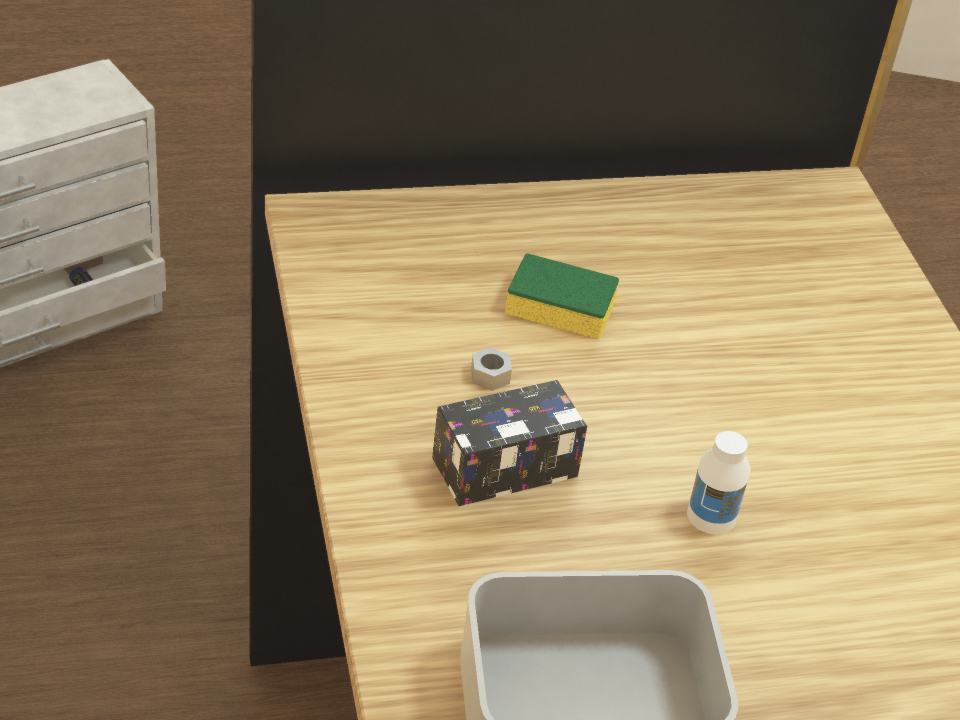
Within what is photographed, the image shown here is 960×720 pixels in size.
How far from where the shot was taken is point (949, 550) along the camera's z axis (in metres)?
1.620

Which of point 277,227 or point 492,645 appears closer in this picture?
point 492,645

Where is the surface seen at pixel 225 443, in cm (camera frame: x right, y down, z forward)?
(-43.8, 14.4, 291.7)

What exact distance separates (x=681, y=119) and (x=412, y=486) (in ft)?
2.168

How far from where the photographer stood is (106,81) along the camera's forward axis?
2.904 metres

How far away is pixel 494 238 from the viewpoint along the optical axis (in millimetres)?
1915

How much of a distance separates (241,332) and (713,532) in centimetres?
167.9

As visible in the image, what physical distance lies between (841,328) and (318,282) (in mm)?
572

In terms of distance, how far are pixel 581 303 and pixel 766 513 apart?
12.17 inches

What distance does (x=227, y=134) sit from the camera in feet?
11.800

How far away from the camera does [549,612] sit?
1.474 metres

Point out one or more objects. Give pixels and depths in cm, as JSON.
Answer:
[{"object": "sponge", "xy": [562, 296], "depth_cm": 179.4}, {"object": "bottle", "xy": [720, 484], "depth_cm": 156.3}]

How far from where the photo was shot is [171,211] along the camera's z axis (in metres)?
3.383

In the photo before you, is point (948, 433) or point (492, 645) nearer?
point (492, 645)

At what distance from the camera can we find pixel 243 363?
10.076 ft

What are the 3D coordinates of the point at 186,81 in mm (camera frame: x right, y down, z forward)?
(-646, -613, 3731)

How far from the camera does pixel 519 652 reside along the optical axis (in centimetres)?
147.6

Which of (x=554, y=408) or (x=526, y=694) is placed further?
(x=554, y=408)
